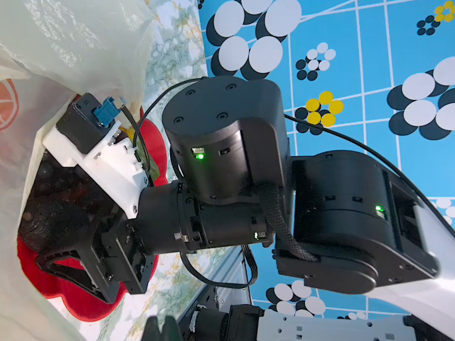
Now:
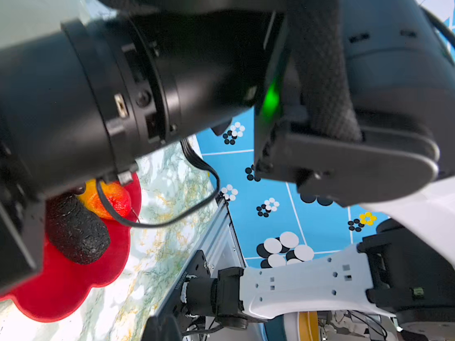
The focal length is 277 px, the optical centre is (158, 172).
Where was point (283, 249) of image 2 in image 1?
[293, 298]
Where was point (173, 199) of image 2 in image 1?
hidden
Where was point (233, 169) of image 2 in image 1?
hidden
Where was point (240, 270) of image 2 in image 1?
[259, 310]
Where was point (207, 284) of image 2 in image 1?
[217, 317]
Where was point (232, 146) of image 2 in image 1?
hidden
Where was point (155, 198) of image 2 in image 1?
hidden
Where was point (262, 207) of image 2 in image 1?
hidden
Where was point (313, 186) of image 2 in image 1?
moved
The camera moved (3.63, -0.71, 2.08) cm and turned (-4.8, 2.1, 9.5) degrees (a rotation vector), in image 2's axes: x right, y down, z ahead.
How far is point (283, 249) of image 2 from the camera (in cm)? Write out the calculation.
Same point in image 1: (293, 298)
Lens distortion: small, but non-square pixels can throw off triangulation
Estimated depth ~ 75.9 cm
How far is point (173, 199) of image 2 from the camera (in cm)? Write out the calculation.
Same point in image 1: hidden, so can't triangulate
Estimated depth ~ 56.6 cm
